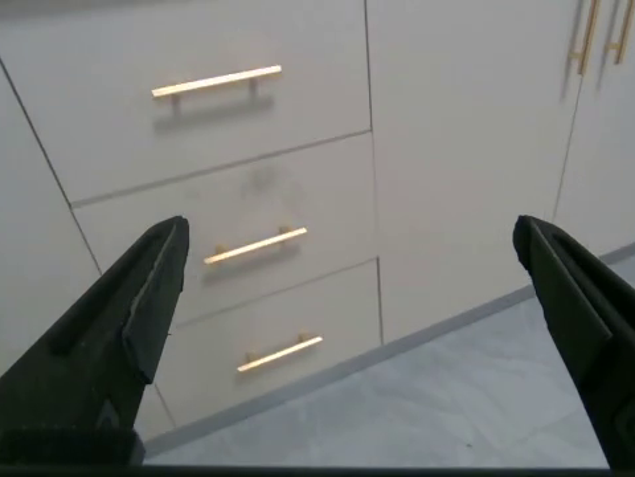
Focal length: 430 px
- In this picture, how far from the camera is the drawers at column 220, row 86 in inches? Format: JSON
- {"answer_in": 19.9}
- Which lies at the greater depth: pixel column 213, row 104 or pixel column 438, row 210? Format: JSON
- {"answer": "pixel column 438, row 210"}
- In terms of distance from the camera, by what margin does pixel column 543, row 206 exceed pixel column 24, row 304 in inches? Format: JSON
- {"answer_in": 12.2}
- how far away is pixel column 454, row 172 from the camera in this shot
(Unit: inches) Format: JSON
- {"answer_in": 28.6}
